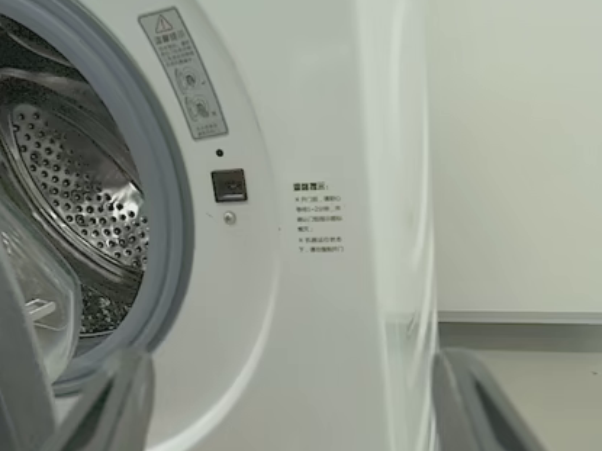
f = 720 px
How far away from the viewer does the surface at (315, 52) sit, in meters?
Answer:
Roughly 0.448 m
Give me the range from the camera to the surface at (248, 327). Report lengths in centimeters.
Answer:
Roughly 52.9 cm
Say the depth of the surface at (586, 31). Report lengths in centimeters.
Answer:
Roughly 102.5 cm
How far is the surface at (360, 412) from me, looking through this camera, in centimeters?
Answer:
Roughly 51.2 cm
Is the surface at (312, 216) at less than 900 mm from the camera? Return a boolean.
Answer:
True
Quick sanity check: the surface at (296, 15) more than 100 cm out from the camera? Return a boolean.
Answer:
False
